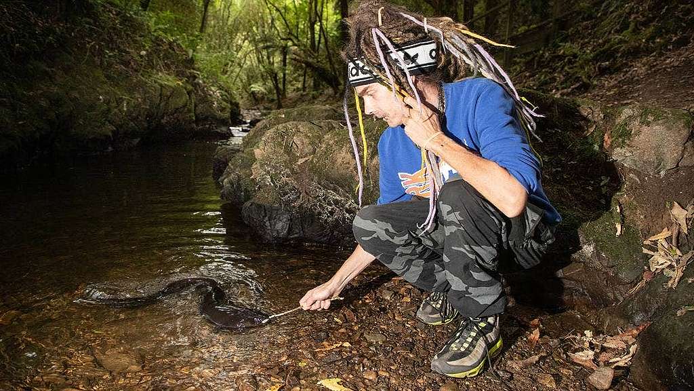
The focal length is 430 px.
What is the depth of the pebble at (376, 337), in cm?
243.6
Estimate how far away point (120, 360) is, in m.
2.219
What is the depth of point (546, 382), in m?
2.062
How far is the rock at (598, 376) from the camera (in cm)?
201.0
